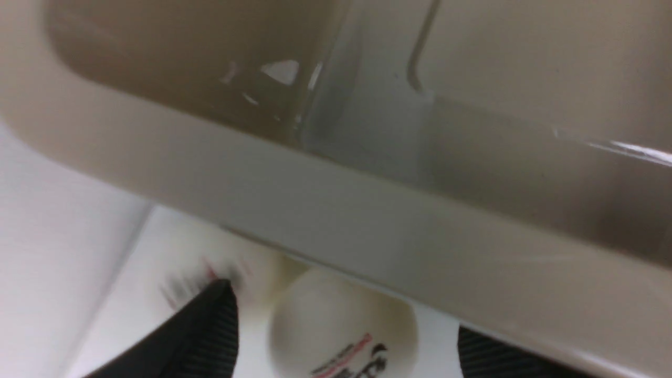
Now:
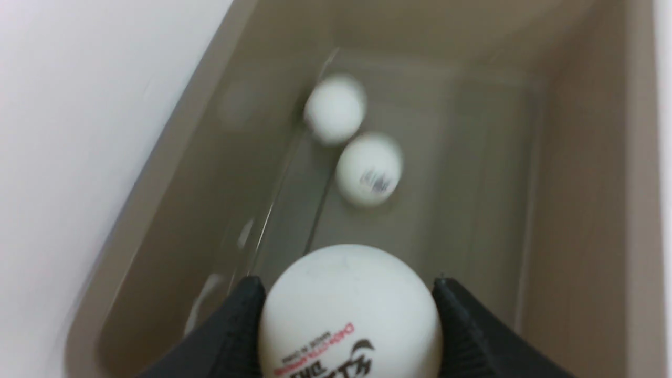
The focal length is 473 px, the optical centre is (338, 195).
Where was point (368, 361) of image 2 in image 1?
moved
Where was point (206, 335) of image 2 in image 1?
on the gripper
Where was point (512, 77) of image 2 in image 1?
out of view
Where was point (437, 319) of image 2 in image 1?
on the gripper
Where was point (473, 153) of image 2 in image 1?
out of view
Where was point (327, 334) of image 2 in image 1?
moved
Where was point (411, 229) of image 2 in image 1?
out of view
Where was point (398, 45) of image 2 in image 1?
out of view
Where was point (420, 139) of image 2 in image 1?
out of view
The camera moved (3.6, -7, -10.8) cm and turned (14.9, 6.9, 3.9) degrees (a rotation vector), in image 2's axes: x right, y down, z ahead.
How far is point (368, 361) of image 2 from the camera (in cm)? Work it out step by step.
Same point in image 1: it moved, so can't triangulate
Depth by eye ≈ 8.9 cm
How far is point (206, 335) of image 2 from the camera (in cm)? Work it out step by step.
Same point in image 1: it moves with the camera, so can't triangulate
Depth by eye ≈ 8.7 cm
